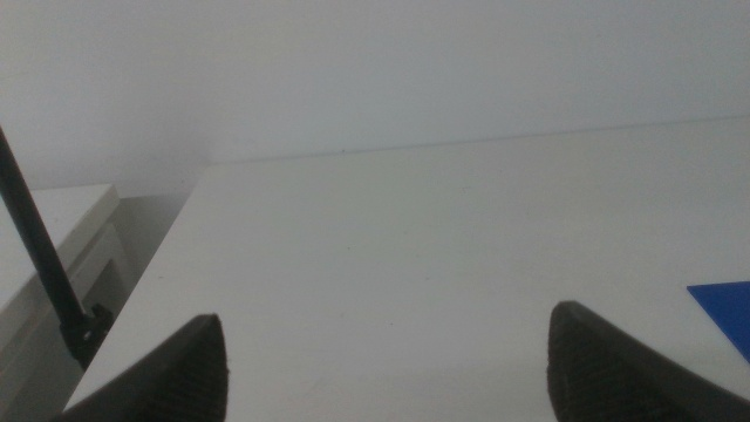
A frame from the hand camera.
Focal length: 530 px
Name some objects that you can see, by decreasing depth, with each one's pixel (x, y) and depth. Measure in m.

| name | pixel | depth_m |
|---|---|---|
| white cabinet | [38, 374] | 0.449 |
| black metal pole | [15, 194] | 0.395 |

